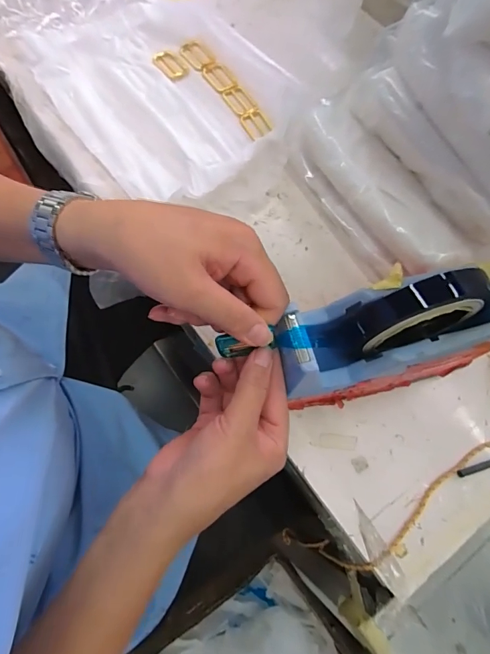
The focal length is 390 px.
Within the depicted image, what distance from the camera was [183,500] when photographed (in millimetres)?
238

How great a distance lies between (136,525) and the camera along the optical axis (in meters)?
0.247

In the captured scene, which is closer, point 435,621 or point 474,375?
point 435,621

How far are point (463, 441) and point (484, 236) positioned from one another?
0.185 meters

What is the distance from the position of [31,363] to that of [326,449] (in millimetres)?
263

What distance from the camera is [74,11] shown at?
491 mm

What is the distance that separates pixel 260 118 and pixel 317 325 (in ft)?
0.967

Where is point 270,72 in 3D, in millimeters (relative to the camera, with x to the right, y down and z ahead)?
(27, -299, 479)

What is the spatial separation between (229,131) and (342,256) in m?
0.207

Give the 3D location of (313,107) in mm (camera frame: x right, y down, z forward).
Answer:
(66, -217, 407)

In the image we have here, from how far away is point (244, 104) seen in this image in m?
0.496

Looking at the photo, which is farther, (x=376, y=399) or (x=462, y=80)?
(x=376, y=399)

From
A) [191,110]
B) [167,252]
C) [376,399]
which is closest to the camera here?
[167,252]

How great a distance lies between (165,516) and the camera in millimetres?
238

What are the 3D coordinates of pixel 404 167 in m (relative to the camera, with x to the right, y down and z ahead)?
(0.155, -0.155, 0.405)

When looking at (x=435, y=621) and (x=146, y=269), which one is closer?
(x=146, y=269)

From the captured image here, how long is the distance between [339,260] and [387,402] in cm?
15.4

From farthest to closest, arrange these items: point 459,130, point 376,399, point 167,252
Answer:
point 376,399
point 459,130
point 167,252

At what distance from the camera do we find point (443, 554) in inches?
12.80

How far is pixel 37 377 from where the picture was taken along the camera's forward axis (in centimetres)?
31.1

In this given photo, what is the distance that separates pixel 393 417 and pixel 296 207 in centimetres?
24.7

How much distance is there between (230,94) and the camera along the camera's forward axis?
504 mm

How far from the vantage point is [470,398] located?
1.255 feet
